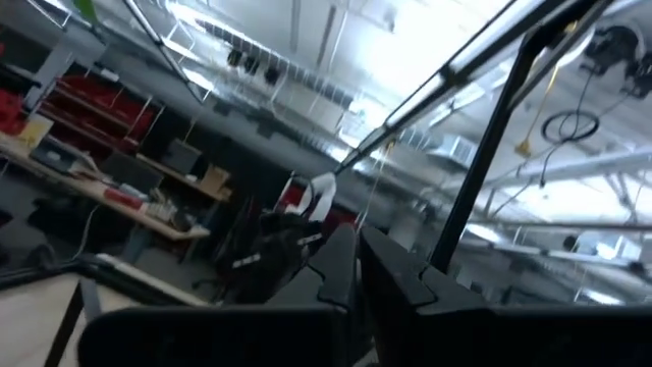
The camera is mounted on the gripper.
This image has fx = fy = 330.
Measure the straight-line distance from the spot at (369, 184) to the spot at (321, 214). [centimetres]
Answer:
It's about 189.6 centimetres.
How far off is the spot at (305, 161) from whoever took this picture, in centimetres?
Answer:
It's 467.8 centimetres away.
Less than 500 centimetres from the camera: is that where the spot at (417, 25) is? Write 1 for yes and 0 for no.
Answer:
1
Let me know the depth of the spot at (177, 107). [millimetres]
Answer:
Depth: 4548 millimetres.
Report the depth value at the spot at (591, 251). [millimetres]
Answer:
3291 millimetres, roughly.
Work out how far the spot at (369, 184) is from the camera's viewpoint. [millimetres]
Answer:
4334 millimetres, roughly.
